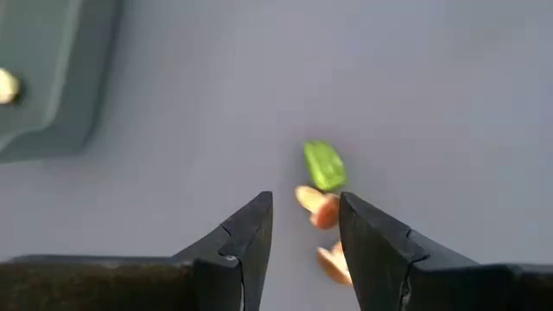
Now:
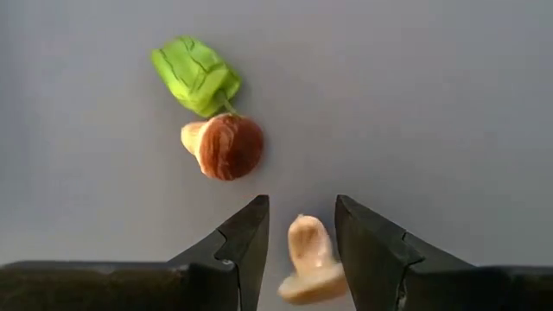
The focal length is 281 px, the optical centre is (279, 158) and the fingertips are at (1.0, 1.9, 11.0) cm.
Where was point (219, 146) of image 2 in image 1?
[329, 212]
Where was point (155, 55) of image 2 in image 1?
[310, 151]
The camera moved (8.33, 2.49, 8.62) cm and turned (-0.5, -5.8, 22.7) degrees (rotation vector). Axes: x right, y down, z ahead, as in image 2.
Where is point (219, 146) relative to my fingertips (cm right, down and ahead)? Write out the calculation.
Same point in image 1: (329, 212)
Lens distortion: small
With the camera's turn undone = (329, 212) rotated by (0.5, 5.8, -22.7) degrees = (375, 181)
Disparity in x = 375 - 219 = 156 px
Pixels from centre = 375 - 279 = 96 px
Depth = (focal length · move right - pixels from centre · move ahead) / disparity = (281 · 8.33 - 96 · 8.62) / 156 = (2340.73 - 827.52) / 156 = 1513.21 / 156 = 9.7 cm
Right of the camera = (x - centre x) · depth / focal length = (219 - 279) · 9.7 / 281 = -2.1 cm
Down from the camera = (y - centre y) · depth / focal length = (146 - 158) · 9.7 / 281 = -0.4 cm
Offset = (right, down, depth) - fingertips = (-2.1, -0.4, 9.7) - (1.0, 1.9, 11.0) = (-3.1, -2.3, -1.3) cm
Would closing now pinch that exact spot? no
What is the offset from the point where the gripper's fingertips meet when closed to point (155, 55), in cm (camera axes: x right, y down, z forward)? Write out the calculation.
Same point in image 1: (310, 151)
Lens distortion: small
With the camera's turn undone = (310, 151) rotated by (0.5, 5.8, -22.7) degrees = (333, 131)
Disparity in x = 333 - 155 = 178 px
Pixels from centre = 333 - 279 = 54 px
Depth = (focal length · move right - pixels from centre · move ahead) / disparity = (281 · 8.33 - 54 · 8.62) / 178 = (2340.73 - 465.48) / 178 = 1875.25 / 178 = 10.5 cm
Right of the camera = (x - centre x) · depth / focal length = (155 - 279) · 10.5 / 281 = -4.6 cm
Down from the camera = (y - centre y) · depth / focal length = (55 - 158) · 10.5 / 281 = -3.8 cm
Offset = (right, down, depth) - fingertips = (-4.6, -3.8, 10.5) - (1.0, 1.9, 11.0) = (-5.6, -5.7, -0.5) cm
Would closing now pinch that exact spot? no
